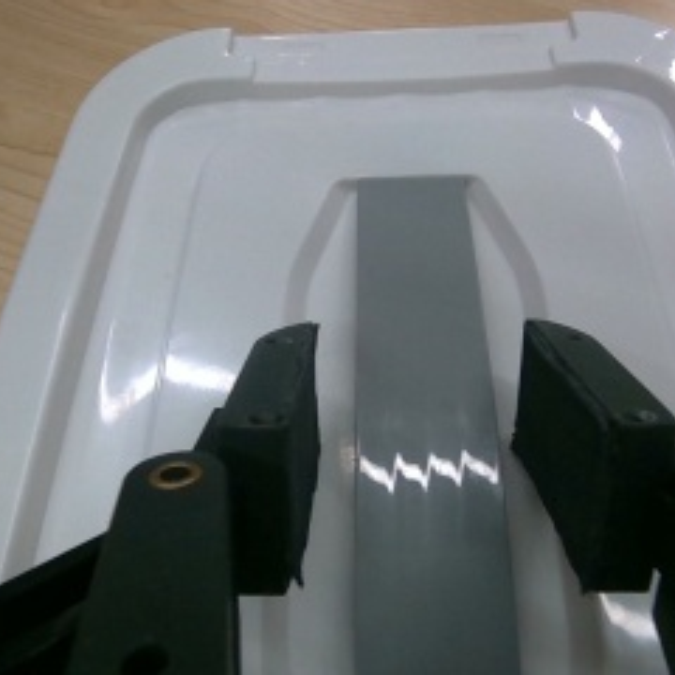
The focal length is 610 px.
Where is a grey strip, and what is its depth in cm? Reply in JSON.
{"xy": [434, 611], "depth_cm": 8.1}
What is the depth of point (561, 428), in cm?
8.0
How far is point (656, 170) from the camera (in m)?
0.144
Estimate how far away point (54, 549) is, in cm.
10.8
